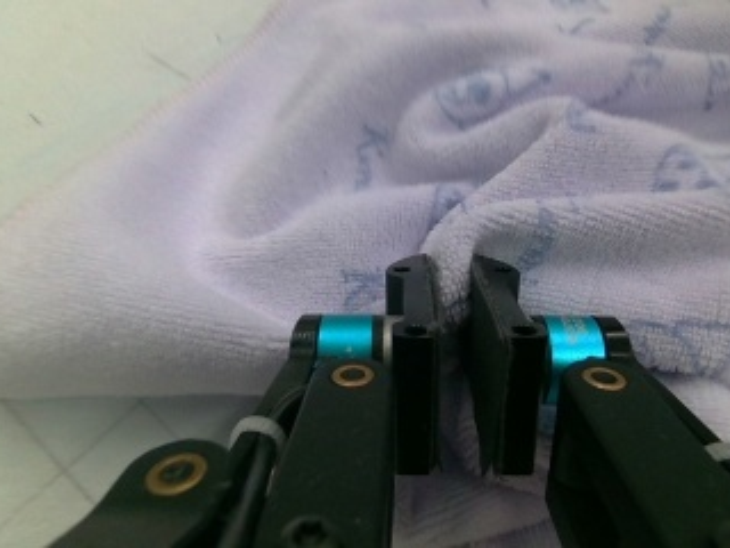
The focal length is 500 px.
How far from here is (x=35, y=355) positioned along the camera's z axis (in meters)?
0.087

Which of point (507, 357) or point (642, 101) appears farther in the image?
point (642, 101)

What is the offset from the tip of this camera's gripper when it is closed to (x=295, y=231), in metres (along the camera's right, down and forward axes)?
(-0.033, -0.017, 0.002)

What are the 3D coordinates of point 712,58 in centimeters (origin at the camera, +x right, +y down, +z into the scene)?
(11.9, -7.4, 16.0)

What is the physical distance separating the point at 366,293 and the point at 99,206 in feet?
0.187

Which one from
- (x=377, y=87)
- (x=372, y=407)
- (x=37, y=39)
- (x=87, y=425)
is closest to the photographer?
(x=372, y=407)

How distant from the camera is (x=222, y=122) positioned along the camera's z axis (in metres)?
0.146

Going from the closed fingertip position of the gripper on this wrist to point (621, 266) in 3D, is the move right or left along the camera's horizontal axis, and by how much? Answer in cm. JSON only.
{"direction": "right", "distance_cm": 4.3}

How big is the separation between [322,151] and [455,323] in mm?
63

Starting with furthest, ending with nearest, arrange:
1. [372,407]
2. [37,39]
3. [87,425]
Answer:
[37,39] → [87,425] → [372,407]

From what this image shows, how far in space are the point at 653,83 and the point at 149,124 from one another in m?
0.157

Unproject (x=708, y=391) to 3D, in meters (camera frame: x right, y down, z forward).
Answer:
(0.070, 0.024, 0.096)

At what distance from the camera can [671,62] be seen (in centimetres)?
15.8

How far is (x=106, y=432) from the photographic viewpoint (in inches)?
4.59

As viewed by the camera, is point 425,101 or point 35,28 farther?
point 35,28

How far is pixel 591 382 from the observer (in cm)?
6.8

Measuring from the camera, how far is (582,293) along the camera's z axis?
10.8 cm

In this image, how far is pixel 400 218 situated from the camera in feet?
0.395

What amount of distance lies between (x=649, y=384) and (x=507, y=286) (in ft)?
0.103

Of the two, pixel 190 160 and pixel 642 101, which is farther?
pixel 642 101

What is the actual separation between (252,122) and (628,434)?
0.129 m

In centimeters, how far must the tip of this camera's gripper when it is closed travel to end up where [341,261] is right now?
2.5

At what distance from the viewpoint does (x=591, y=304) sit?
106 mm

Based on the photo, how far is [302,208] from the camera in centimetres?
12.6

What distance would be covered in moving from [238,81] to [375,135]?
50mm

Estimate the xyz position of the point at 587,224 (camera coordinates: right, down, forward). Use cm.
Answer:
(5.1, -1.1, 11.1)

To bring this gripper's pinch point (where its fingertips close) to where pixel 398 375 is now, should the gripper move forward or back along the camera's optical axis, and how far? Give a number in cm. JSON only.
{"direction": "back", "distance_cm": 3.4}
